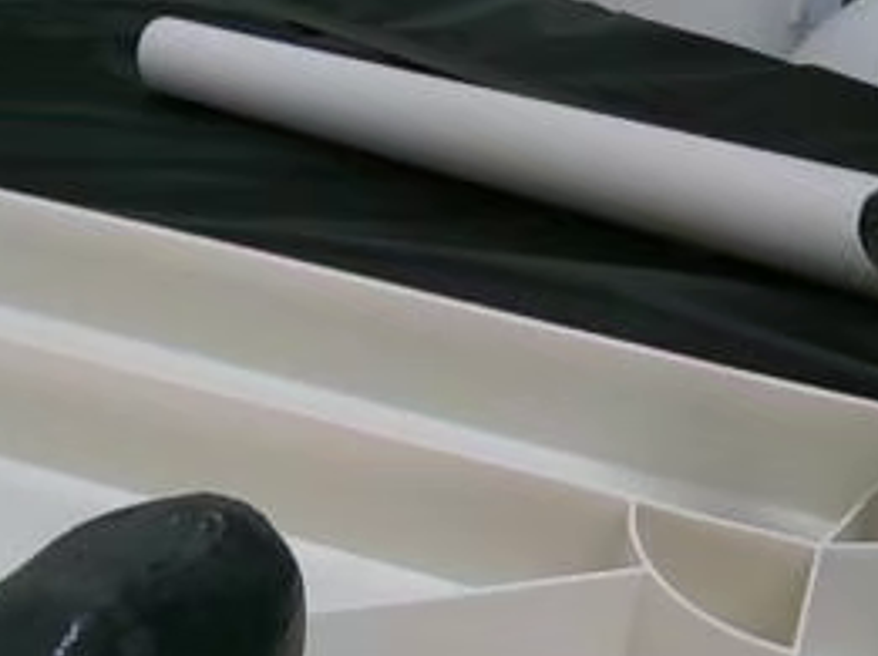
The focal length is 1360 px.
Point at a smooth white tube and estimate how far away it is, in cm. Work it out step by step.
Pixel: (785, 213)
Edges: (510, 191), (533, 100)
Size in pixels = √((533 - 510)² + (191 - 100)²) = 94 px
Physical size ≈ 2.9 cm
Distance = focal length × physical size / size in pixels = 1360 × 2.9 / 94 = 42.0 cm
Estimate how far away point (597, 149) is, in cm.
40.3
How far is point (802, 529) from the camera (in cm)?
29.2
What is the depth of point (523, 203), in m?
0.419
